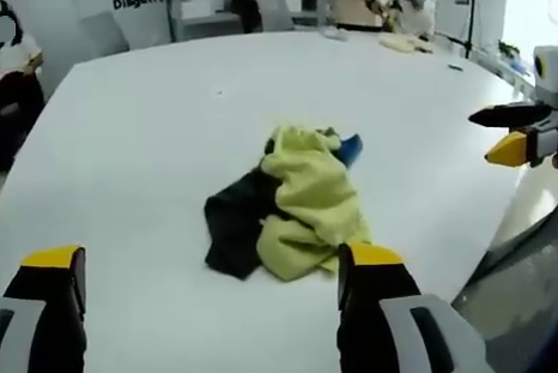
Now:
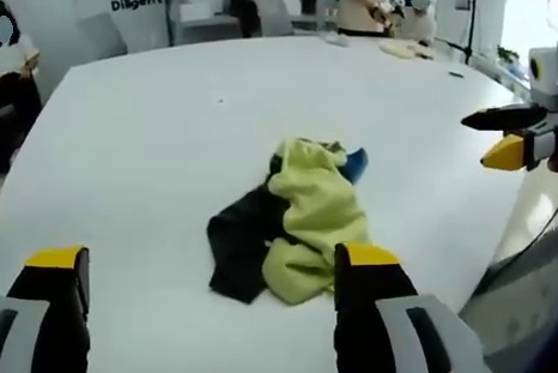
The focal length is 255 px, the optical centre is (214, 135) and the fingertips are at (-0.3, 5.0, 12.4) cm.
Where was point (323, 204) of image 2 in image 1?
[314, 181]
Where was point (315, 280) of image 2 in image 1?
[308, 256]
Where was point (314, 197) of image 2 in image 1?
[304, 174]
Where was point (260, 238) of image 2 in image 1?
[255, 217]
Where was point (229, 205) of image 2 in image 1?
[227, 187]
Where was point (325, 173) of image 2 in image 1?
[317, 154]
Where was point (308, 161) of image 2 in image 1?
[301, 143]
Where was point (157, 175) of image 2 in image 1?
[156, 162]
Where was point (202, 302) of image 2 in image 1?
[198, 280]
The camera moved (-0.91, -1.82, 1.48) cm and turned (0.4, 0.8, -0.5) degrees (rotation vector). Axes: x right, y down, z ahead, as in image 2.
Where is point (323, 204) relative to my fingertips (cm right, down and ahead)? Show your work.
Same point in image 1: (314, 181)
Lens distortion: too large to triangulate
Estimated depth ≈ 22.5 cm
Right of the camera ≈ 10.6 cm
Down from the camera ≈ 6.7 cm
Offset = (right, down, depth) - fingertips = (10.6, 6.7, 22.5) - (-0.3, 5.0, 12.4) = (10.9, 1.7, 10.1) cm
Would closing now pinch that exact spot? no
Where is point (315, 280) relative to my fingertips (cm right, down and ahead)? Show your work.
Same point in image 1: (308, 256)
Lens distortion: too large to triangulate
Estimated depth ≈ 21.0 cm
Right of the camera ≈ 10.1 cm
Down from the camera ≈ 14.4 cm
Offset = (right, down, depth) - fingertips = (10.1, 14.4, 21.0) - (-0.3, 5.0, 12.4) = (10.4, 9.4, 8.6) cm
Would closing now pinch that exact spot? no
